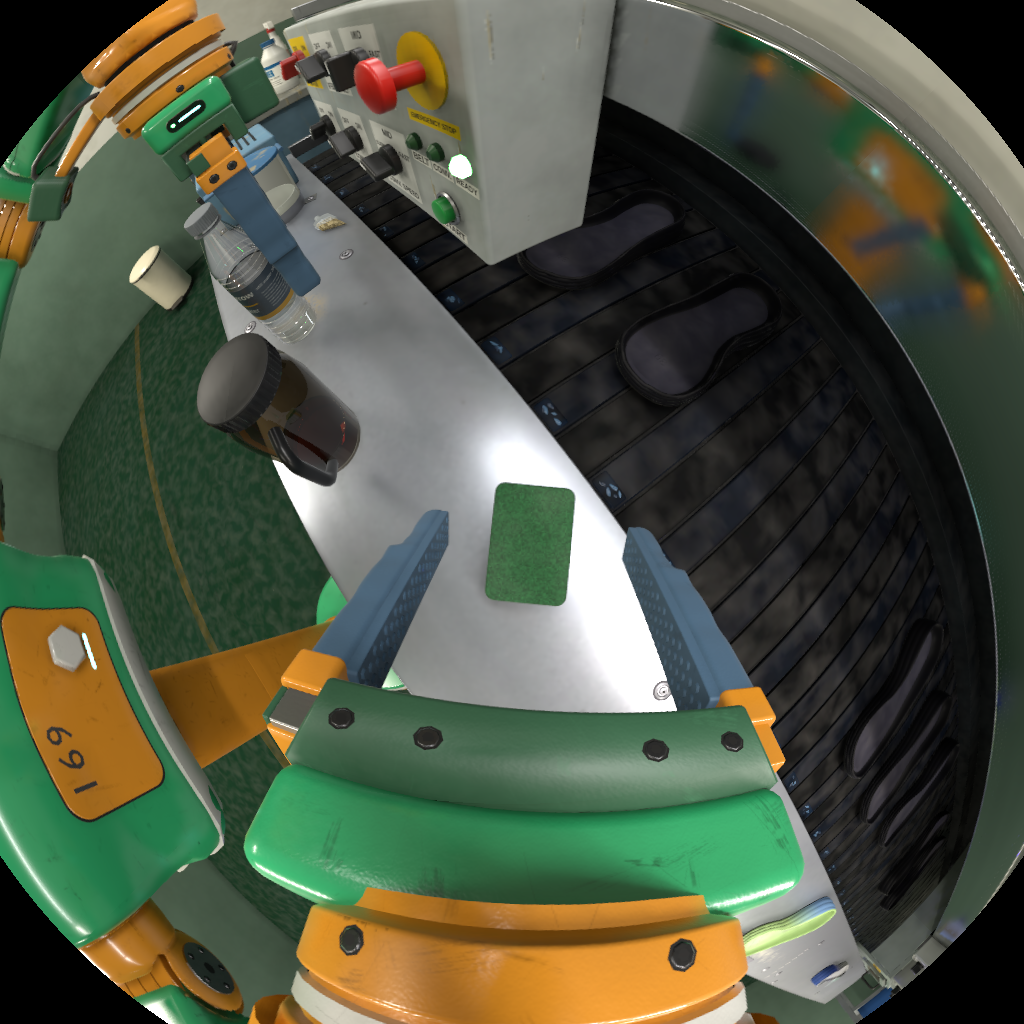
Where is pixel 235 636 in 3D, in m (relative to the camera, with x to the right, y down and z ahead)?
(-1.030, 0.464, 1.063)

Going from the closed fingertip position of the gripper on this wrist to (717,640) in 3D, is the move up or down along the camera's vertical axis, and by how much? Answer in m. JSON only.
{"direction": "down", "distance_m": 0.025}

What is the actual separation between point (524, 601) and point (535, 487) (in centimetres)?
9.1

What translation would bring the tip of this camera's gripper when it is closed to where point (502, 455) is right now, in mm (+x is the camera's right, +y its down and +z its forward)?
(-20, -62, 165)

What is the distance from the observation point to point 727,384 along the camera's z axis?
0.363m

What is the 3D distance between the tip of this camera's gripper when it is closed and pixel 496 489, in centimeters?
13.5

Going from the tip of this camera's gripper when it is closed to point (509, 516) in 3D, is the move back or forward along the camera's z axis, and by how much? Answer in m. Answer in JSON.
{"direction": "forward", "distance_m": 0.126}

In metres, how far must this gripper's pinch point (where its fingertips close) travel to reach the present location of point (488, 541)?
0.160

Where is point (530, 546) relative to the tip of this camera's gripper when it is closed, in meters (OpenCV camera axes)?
(0.003, 0.016, 0.123)

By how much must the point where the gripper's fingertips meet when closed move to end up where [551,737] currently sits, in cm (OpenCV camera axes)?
(-0.5, 2.6, -11.5)

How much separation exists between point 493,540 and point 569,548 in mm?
60

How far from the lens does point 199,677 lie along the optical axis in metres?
0.346

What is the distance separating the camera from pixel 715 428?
357mm

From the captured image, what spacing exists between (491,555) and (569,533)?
64 mm

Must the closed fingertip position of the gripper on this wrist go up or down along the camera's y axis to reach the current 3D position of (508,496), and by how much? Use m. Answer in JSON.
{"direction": "up", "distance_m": 0.023}

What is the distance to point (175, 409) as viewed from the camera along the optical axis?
1192 millimetres

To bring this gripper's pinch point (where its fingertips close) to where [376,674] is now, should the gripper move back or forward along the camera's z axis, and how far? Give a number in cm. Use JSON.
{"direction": "back", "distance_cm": 8.4}

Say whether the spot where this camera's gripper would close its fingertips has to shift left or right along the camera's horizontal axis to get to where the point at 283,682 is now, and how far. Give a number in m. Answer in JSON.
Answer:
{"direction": "left", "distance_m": 0.061}

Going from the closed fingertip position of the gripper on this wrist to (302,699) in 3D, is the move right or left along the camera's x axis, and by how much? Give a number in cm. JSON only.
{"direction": "left", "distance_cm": 5.4}

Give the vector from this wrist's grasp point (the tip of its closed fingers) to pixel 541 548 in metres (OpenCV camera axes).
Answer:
(0.012, 0.018, 0.122)
